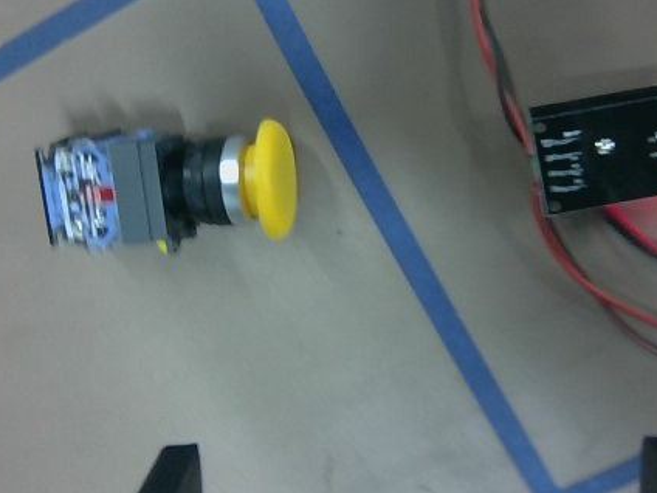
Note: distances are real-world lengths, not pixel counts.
Going straight from the spot at (385, 96) to the spot at (481, 248) covers 6.3 cm.
Relative to the camera, the spot at (385, 96) sits at a depth of 24.1 cm.
The range offset of the spot at (81, 431) beyond the spot at (605, 210) is 3.7 cm.
The estimated depth of the spot at (656, 419) from the camera is 26.3 cm.
The spot at (605, 210) lies at a distance from the spot at (656, 419) of about 8.2 cm.
Measured in 3D, the distance from the spot at (56, 453) to the spot at (360, 442) is 11.6 cm.
The distance between the lens and the spot at (481, 248) is 25.2 cm.
The distance between the camera and the spot at (56, 453) comes out to 28.4 cm.
